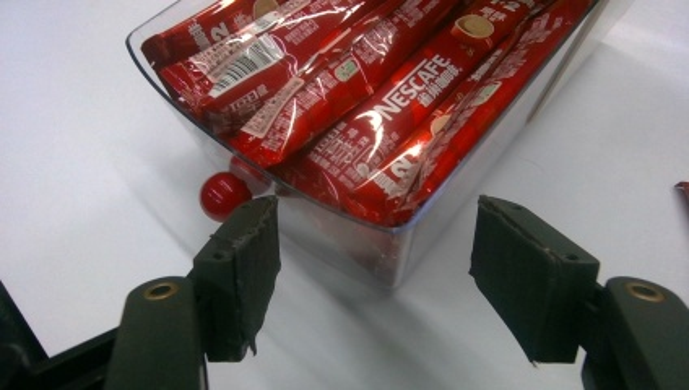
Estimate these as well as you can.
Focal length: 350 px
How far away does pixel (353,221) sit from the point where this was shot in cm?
9.6
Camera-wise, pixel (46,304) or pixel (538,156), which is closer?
pixel (46,304)
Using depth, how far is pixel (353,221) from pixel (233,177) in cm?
4.7
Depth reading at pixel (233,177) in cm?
11.8
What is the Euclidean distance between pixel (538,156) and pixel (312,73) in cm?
12.8
